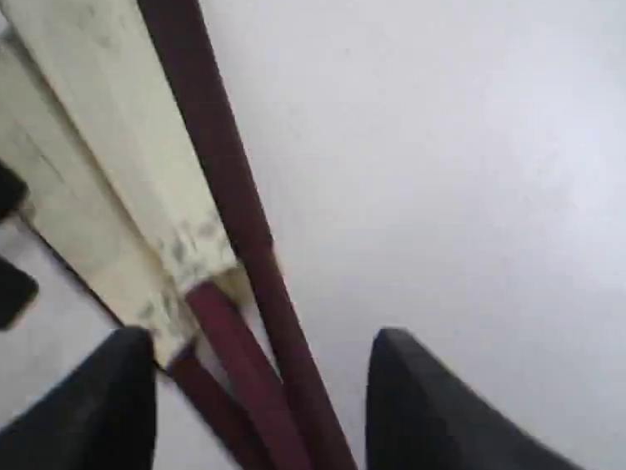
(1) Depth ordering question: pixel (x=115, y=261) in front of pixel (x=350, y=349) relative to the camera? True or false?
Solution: false
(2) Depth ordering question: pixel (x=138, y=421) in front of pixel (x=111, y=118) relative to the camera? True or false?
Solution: true
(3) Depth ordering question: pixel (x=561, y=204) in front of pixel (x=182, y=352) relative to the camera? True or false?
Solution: true
